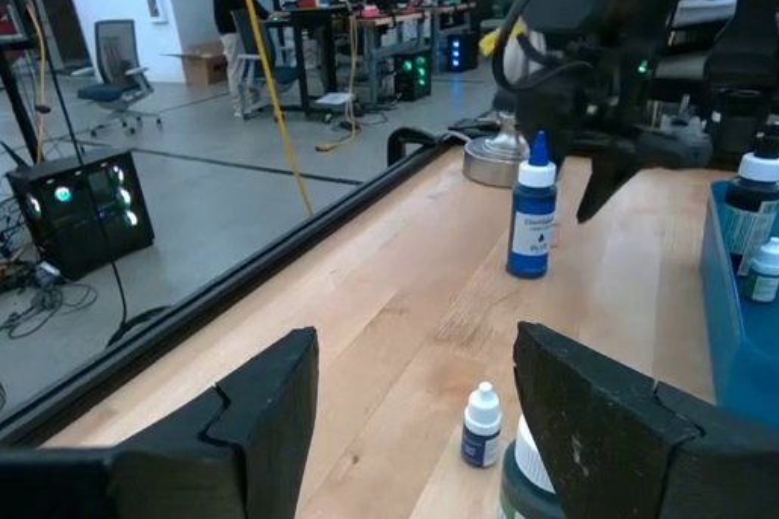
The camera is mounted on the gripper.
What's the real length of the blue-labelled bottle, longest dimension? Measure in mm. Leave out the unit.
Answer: 117
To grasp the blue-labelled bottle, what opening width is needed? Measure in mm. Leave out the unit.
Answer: 32
